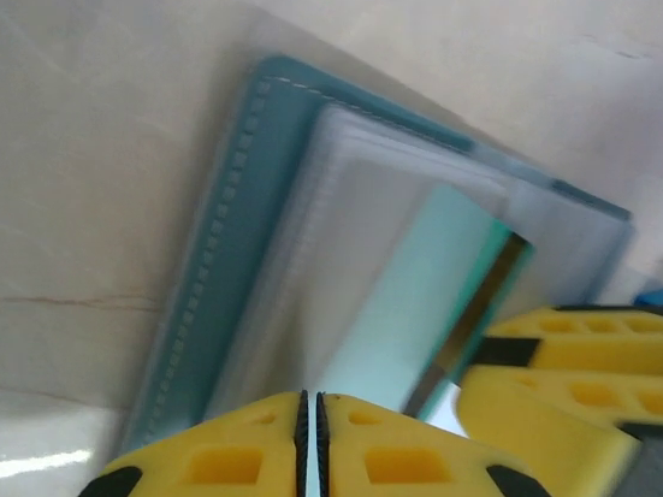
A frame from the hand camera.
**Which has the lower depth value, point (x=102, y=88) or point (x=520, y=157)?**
point (x=102, y=88)

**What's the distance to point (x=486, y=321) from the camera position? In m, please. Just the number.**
0.139

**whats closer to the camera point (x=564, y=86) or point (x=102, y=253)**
point (x=102, y=253)

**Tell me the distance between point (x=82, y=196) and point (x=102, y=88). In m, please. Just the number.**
0.017

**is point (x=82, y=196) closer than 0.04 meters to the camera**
No.

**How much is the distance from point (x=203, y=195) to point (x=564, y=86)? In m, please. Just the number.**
0.097

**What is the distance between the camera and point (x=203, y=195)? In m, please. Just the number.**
0.081

